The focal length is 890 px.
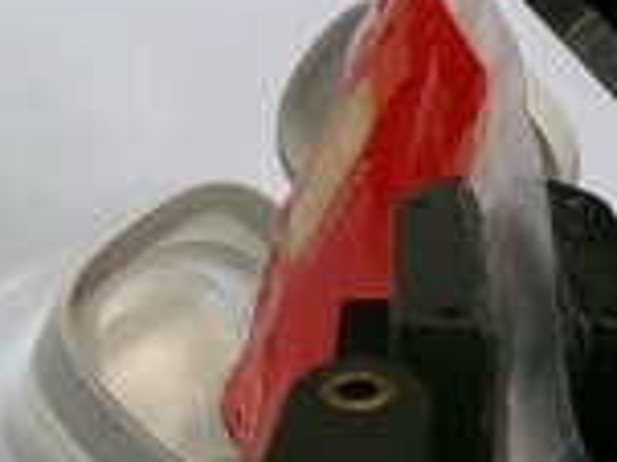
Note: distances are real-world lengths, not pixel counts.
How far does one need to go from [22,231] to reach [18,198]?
0.01 meters

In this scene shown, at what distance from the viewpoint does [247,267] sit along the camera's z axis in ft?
0.88

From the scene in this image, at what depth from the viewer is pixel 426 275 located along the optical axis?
8.8cm

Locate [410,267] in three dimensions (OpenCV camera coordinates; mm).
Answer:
(11, 4, 90)

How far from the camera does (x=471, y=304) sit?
0.08 m

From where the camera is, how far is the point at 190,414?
0.32m

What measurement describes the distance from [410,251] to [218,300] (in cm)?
20.4

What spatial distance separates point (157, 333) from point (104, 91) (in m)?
0.10

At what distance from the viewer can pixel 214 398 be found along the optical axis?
0.33 metres

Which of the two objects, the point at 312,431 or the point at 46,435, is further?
the point at 46,435

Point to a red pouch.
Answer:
(386, 149)

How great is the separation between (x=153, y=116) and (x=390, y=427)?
312 millimetres

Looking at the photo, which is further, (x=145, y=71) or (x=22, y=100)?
(x=145, y=71)

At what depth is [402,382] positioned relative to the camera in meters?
0.07

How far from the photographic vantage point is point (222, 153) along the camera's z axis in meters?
0.37

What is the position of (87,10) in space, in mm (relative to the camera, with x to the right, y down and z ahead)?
(-90, -91, 378)

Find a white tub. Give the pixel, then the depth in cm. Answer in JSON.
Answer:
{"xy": [157, 345], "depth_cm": 32.9}

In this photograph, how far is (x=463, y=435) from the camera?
80 millimetres

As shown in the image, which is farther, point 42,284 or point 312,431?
point 42,284
